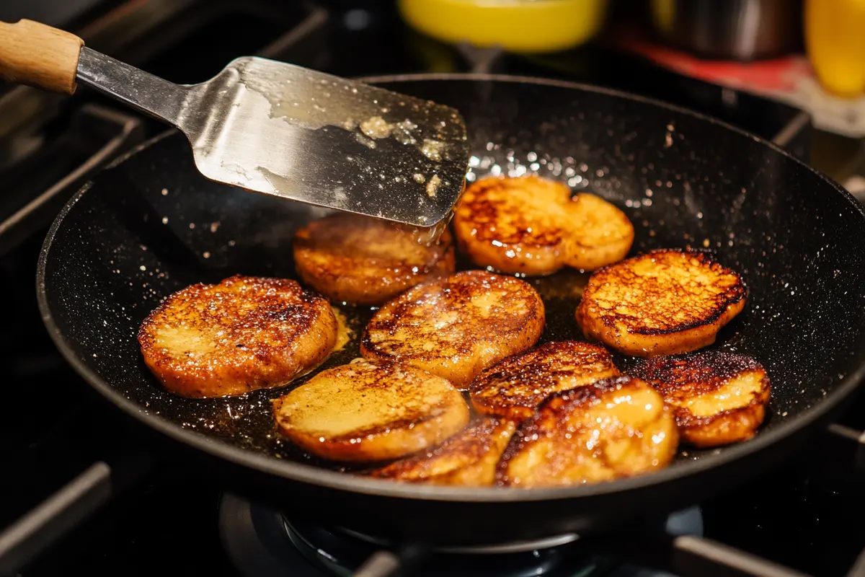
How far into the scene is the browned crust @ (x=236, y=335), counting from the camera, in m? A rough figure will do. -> 0.46 meters.
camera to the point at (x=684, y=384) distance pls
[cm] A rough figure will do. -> 44 centimeters.
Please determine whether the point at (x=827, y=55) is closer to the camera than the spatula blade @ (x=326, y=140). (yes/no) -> No.
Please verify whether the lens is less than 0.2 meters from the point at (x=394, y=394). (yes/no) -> No.
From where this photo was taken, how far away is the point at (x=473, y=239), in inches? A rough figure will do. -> 20 inches.
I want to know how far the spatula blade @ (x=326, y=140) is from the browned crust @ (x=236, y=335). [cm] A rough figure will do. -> 8 centimeters.
